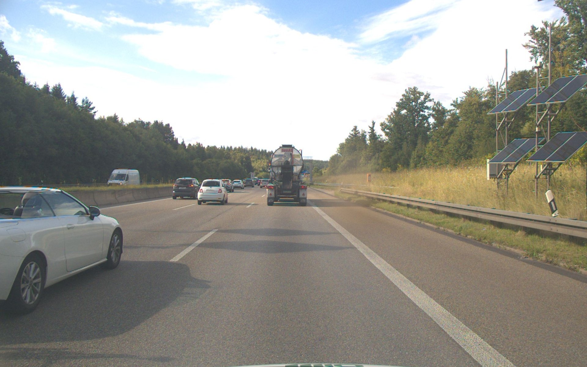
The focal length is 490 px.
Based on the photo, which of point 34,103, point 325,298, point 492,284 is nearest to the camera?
point 325,298

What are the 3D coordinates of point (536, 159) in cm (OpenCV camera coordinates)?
(701, -59, 1455)

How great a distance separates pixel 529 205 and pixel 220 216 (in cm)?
1183

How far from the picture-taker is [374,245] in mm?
11757

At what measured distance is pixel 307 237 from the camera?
1331 centimetres

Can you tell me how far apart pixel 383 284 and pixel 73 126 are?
75.3 metres

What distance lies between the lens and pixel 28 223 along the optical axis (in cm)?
572

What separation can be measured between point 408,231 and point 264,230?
4431mm

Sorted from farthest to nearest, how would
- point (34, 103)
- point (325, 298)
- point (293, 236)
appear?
1. point (34, 103)
2. point (293, 236)
3. point (325, 298)

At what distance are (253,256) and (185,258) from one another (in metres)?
1.32

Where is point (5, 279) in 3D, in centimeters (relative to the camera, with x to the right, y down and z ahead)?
(-304, 98, 513)

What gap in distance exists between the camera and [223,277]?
7848mm

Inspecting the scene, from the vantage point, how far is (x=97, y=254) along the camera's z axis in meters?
7.73

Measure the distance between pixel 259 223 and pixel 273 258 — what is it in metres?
7.80

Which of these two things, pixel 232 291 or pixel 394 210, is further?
pixel 394 210

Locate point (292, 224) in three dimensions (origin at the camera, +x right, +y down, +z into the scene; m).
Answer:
(-0.21, 1.45, 17.31)

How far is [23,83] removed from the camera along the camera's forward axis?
234 feet

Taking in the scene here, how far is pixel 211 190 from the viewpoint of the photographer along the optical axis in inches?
1152

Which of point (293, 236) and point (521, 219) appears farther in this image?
point (293, 236)

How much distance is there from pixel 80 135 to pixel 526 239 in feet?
237

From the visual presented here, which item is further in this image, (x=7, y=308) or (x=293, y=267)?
(x=293, y=267)

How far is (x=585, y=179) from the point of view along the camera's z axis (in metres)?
15.5

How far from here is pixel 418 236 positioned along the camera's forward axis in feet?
45.3
